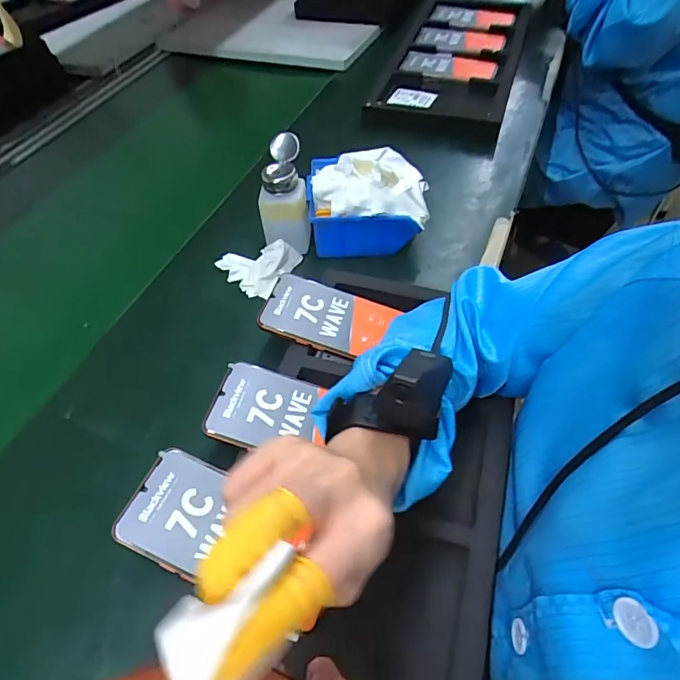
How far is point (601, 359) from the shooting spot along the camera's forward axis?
0.914 feet

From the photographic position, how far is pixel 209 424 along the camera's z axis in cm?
39.2

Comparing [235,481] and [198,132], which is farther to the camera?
[198,132]

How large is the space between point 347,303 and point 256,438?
0.169 m

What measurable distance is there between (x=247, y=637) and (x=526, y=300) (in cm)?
27.7

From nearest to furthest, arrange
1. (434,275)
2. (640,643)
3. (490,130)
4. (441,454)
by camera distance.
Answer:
1. (640,643)
2. (441,454)
3. (434,275)
4. (490,130)

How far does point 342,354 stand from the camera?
0.448m

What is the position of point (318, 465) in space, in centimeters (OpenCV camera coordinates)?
(-1.0, 5.7, 21.0)

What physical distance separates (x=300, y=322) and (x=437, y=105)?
0.466 metres

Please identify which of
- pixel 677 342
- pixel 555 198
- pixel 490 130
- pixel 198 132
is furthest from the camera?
pixel 198 132

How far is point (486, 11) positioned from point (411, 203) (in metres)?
0.561

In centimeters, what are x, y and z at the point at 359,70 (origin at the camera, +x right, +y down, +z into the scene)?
(3.4, -47.8, 82.1)

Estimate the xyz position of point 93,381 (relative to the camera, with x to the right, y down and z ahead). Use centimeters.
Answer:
(-24.9, 4.2, 46.8)

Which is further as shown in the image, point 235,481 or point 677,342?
point 677,342

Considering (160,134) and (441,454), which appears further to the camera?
(160,134)

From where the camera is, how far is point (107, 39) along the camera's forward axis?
3.301 feet

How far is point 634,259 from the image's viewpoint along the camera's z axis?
10.79 inches

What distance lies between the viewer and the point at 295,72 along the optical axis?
0.857m

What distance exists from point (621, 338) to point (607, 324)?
1.3cm

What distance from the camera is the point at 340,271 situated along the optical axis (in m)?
0.518

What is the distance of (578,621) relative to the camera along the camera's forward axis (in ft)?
0.749

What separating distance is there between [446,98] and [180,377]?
0.571 meters

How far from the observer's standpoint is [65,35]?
101.0cm
